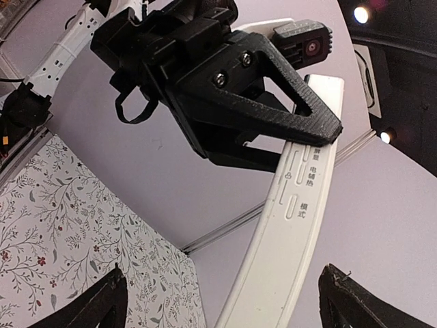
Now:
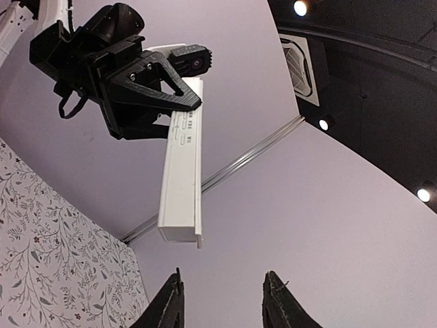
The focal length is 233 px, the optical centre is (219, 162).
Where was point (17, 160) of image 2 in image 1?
[79, 164]
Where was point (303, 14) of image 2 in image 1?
[364, 21]
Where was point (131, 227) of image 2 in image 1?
[193, 237]
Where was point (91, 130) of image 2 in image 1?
[160, 138]
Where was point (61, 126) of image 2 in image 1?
[126, 131]
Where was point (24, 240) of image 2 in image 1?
[83, 249]
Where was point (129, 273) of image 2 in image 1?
[188, 285]
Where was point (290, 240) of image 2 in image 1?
[360, 263]
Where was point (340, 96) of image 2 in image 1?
[402, 108]
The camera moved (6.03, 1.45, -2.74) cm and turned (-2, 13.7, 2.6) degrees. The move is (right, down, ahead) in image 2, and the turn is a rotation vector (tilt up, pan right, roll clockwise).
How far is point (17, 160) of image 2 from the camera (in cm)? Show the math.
In image 1: (79, 164)
Lens distortion: too large to triangulate
Estimated depth ≈ 49.8 cm
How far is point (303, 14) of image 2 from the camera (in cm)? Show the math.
In image 1: (364, 21)
Lens distortion: too large to triangulate
Estimated depth ≈ 186.1 cm
